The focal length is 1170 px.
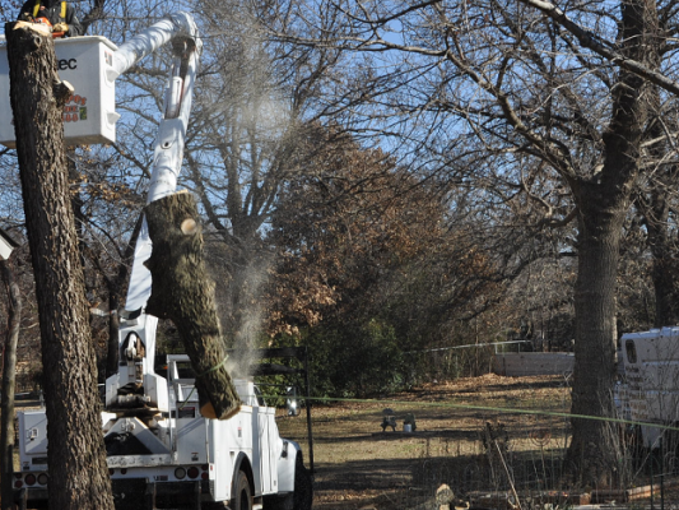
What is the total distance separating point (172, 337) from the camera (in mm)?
26368

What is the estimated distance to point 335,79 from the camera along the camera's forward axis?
11805 mm

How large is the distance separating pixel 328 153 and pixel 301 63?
696 centimetres

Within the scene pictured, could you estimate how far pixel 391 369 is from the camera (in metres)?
39.2

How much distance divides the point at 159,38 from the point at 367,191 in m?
3.24

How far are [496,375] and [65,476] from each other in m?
29.2

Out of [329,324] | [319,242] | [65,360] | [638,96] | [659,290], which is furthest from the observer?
[329,324]

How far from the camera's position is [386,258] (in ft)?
122

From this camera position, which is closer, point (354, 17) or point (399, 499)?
point (354, 17)

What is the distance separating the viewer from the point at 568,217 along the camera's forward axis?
51.0ft

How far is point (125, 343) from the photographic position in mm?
14211

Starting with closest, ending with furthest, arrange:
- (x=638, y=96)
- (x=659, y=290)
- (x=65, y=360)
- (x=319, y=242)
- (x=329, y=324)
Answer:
(x=638, y=96), (x=65, y=360), (x=659, y=290), (x=319, y=242), (x=329, y=324)

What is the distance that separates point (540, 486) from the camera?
1366cm

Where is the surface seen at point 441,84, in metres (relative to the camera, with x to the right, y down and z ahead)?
(0.98, -1.64, 11.26)

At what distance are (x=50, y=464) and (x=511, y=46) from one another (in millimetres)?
6442

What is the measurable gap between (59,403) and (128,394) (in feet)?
6.90

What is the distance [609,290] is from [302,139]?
586cm

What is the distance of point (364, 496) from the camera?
17.1 m

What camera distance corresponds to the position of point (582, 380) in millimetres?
14811

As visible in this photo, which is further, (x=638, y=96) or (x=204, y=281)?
(x=204, y=281)

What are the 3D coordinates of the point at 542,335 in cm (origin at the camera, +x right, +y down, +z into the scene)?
(536, 214, 3122)

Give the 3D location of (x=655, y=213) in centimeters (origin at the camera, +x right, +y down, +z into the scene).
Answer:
(439, -58, 1639)

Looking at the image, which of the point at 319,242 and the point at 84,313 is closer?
the point at 84,313
